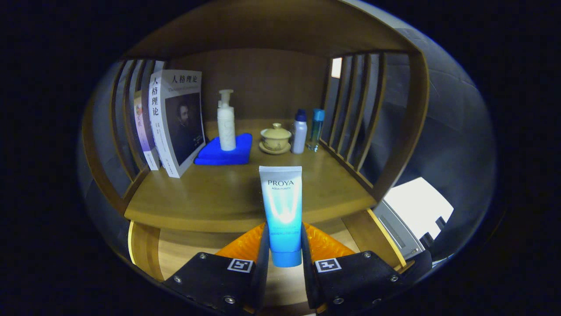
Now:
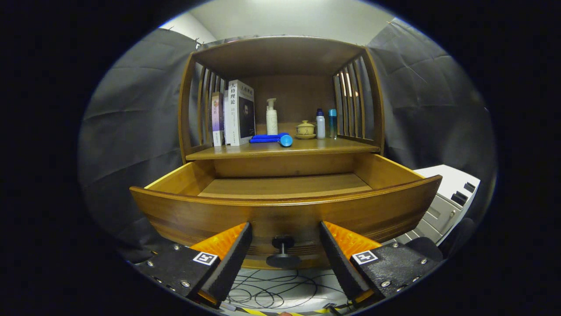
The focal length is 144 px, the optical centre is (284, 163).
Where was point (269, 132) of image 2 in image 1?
[222, 144]
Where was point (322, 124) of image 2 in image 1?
[303, 134]
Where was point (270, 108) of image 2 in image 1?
[223, 104]
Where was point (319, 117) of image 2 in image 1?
[299, 124]
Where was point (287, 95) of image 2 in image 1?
[254, 76]
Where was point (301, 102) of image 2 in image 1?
[273, 90]
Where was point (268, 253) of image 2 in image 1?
out of view
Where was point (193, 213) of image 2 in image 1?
out of view
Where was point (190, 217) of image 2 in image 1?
out of view
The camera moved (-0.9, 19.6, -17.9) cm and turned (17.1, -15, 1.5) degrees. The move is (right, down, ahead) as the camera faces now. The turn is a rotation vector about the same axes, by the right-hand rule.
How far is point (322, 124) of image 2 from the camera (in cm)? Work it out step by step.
In image 1: (303, 134)
Lens distortion: too large to triangulate
Estimated depth ≈ 52.9 cm
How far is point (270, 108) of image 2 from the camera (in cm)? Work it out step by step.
In image 1: (223, 104)
Lens distortion: too large to triangulate
Estimated depth ≈ 53.3 cm
